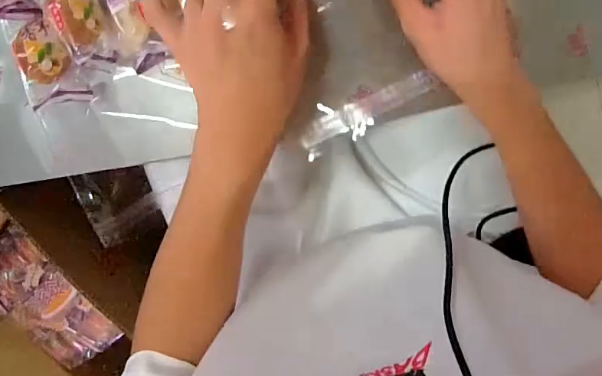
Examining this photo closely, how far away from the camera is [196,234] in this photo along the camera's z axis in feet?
1.094

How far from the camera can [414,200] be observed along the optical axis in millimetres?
451

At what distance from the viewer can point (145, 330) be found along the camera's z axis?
366mm

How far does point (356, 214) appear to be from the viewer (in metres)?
0.459

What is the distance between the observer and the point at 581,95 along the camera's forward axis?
103.5cm

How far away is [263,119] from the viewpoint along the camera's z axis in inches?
12.07

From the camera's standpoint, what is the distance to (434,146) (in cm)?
46.0

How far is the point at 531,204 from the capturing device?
0.332 m

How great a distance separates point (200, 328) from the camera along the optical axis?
1.165 feet

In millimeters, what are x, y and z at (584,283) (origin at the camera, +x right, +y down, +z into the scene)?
(219, 85, 320)
